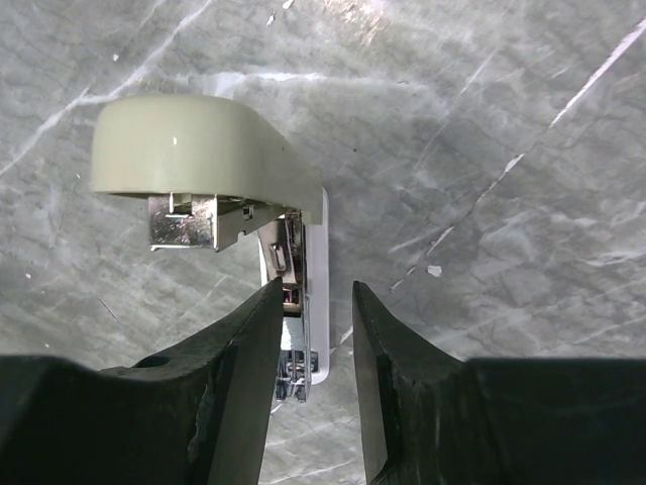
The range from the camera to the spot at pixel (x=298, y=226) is 144 millimetres.
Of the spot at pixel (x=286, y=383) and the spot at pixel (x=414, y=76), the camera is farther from the spot at pixel (x=286, y=383).
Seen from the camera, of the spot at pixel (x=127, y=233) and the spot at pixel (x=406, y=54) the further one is the spot at pixel (x=127, y=233).
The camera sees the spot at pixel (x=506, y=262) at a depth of 178 millimetres.
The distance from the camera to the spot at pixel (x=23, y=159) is 184 millimetres.
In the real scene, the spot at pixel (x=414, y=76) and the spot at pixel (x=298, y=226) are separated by 74 millimetres, point to point.
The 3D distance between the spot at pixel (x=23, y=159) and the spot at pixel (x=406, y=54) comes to 178 millimetres.
